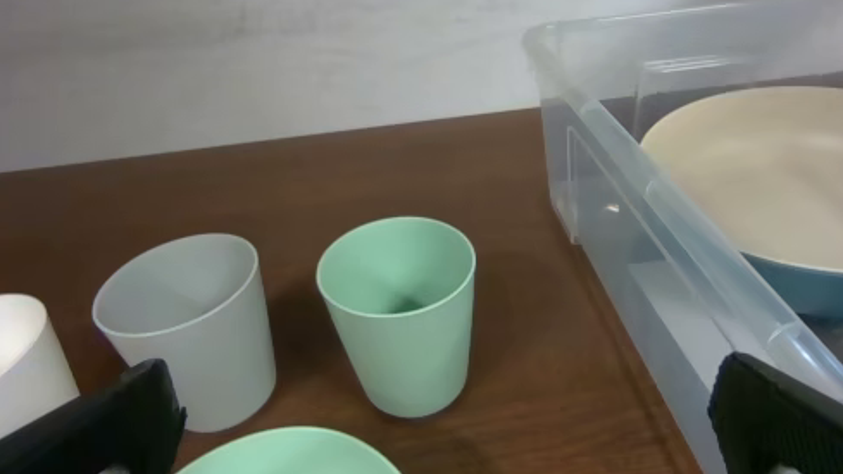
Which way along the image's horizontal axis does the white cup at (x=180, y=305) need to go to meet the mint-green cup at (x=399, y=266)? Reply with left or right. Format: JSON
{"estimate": "right"}

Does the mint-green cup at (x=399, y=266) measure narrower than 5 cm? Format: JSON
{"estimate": false}

